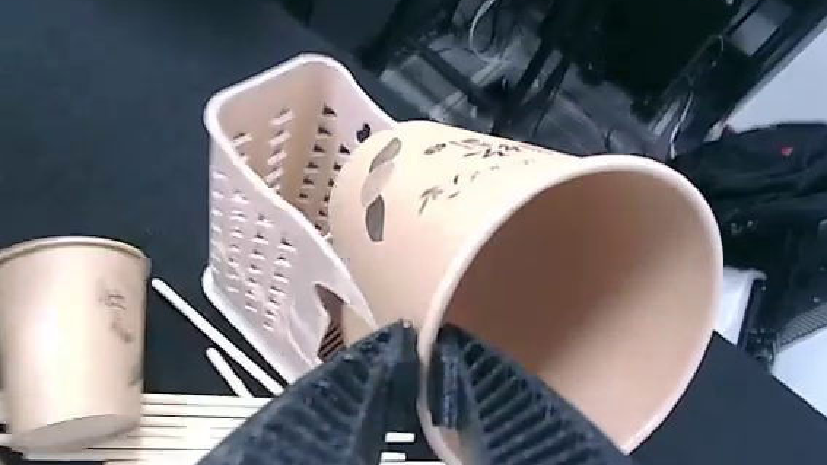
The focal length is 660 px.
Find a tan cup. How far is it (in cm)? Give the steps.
Position in the image: (73, 292)
Endpoints: (74, 236), (74, 446)
Size in the image = 446 − 236 = 210 px
Physical size ≈ 10.2 cm
Depth = focal length × physical size ÷ size in the image = 660 × 10.2 ÷ 210 = 32.1 cm
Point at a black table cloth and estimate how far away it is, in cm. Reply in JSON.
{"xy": [124, 26], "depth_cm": 47.0}
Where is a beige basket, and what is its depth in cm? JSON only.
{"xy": [283, 129], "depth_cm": 35.8}
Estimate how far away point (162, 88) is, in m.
0.45
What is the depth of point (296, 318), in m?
0.34
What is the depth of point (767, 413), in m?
0.49
